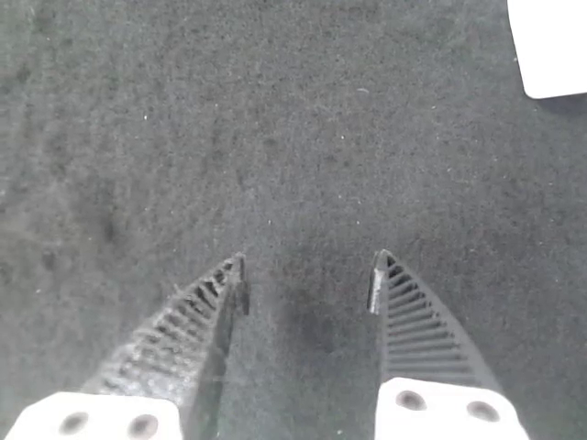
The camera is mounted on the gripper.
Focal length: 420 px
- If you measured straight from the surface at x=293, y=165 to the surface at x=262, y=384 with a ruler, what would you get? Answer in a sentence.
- The distance from the surface at x=293, y=165 to the surface at x=262, y=384 is 3.0 in.
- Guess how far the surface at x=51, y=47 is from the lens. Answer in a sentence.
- Looking through the camera, the surface at x=51, y=47 is about 6.4 in away.
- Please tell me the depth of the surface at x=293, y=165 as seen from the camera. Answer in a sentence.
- Relative to the camera, the surface at x=293, y=165 sits at a depth of 5.9 in.
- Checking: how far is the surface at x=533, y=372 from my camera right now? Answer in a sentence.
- From the viewpoint of this photo, the surface at x=533, y=372 is 5.3 in away.
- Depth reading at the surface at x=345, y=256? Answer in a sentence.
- In camera coordinates, the surface at x=345, y=256 has a depth of 5.6 in.
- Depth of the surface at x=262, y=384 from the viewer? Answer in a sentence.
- The z-distance from the camera to the surface at x=262, y=384 is 5.5 in.
